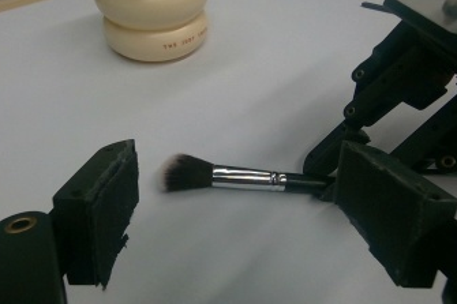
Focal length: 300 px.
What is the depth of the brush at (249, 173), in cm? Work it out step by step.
True span ≈ 10.6 cm
Edges: (163, 172), (328, 175)
Span in the image = √((328 − 163)² + (175 − 172)²) = 165 px
Depth = focal length × true span / span in the image = 300 × 10.6 / 165 = 19.3 cm
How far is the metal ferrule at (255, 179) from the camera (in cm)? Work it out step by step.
True span ≈ 4.6 cm
Edges: (214, 175), (286, 182)
Span in the image = √((286 − 214)² + (182 − 175)²) = 72 px
Depth = focal length × true span / span in the image = 300 × 4.6 / 72 = 19.2 cm
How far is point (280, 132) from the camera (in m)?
0.23
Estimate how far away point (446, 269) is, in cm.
6.8
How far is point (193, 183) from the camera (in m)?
0.19
